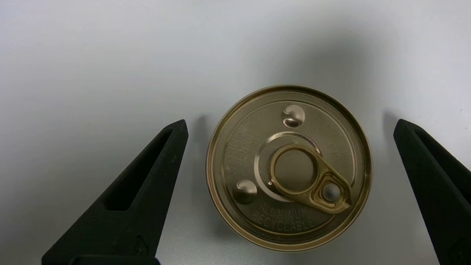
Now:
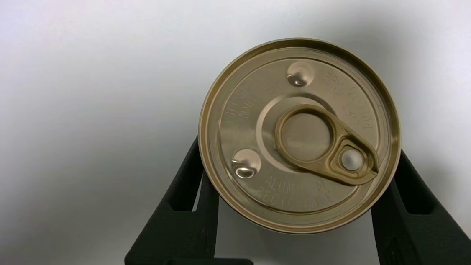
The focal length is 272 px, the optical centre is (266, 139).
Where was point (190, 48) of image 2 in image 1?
[205, 67]
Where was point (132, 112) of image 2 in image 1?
[150, 124]
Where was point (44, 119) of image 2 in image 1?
[64, 128]
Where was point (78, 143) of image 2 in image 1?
[97, 151]
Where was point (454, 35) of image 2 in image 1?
[437, 66]
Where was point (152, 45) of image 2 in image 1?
[170, 63]
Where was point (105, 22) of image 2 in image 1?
[125, 39]
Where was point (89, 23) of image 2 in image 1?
[110, 39]
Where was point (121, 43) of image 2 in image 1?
[140, 59]
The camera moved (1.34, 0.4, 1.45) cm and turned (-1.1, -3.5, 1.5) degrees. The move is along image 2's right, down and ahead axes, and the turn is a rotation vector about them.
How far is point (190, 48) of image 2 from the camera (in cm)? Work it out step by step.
Same point in image 1: (205, 67)
Lens distortion: small
With the camera's turn undone = (205, 67) rotated by (1.1, 3.5, -1.5) degrees = (220, 64)
Disparity in x = 220 − 190 = 30 px
Pixels from centre = 220 − 266 = -46 px
Depth = (focal length × move right − pixels from centre × move ahead) / disparity = (272 × 1.34 − (-46) × 1.45) / 30 = (364.48 − (-66.7)) / 30 = 431.18 / 30 = 14.4 cm
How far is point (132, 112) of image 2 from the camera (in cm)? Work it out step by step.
Same point in image 1: (150, 124)
Lens distortion: small
With the camera's turn undone = (150, 124) rotated by (1.1, 3.5, -1.5) degrees = (169, 122)
Disparity in x = 169 − 132 = 37 px
Pixels from centre = 169 − 266 = -97 px
Depth = (focal length × move right − pixels from centre × move ahead) / disparity = (272 × 1.34 − (-97) × 1.45) / 37 = (364.48 − (-140.65)) / 37 = 505.13 / 37 = 13.7 cm
